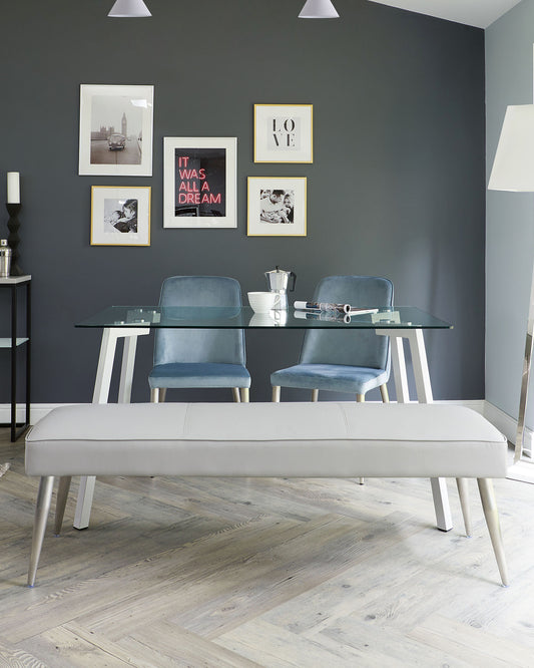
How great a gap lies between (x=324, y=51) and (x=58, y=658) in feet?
11.4

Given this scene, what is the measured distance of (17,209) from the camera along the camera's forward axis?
12.9 feet

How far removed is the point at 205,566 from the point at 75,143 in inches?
106

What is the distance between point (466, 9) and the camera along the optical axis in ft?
12.9

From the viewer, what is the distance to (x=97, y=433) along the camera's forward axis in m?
2.12

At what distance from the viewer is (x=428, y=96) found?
4.15 meters

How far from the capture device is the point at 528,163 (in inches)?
119

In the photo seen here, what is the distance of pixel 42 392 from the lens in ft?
13.7

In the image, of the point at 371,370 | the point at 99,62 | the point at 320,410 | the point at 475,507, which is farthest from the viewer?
the point at 99,62

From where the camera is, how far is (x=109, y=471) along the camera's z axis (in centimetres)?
212

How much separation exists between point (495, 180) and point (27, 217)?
2564 mm

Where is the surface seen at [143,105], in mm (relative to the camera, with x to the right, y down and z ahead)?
(-702, -1298, 4055)

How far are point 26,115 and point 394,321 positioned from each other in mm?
2601

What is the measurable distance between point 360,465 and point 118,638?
0.82 meters

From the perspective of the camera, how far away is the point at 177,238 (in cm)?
414

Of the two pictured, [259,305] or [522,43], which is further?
[522,43]

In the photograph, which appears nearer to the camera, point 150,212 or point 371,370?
point 371,370

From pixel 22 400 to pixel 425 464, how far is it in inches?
110

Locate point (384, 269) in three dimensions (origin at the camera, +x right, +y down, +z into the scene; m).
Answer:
(0.69, -0.38, 4.20)

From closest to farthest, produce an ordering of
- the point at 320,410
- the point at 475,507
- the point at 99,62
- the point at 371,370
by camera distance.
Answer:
the point at 320,410 < the point at 475,507 < the point at 371,370 < the point at 99,62

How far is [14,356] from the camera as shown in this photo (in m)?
3.77

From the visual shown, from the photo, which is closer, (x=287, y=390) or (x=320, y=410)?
(x=320, y=410)

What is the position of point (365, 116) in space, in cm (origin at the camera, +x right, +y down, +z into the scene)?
(57, -126, 413)
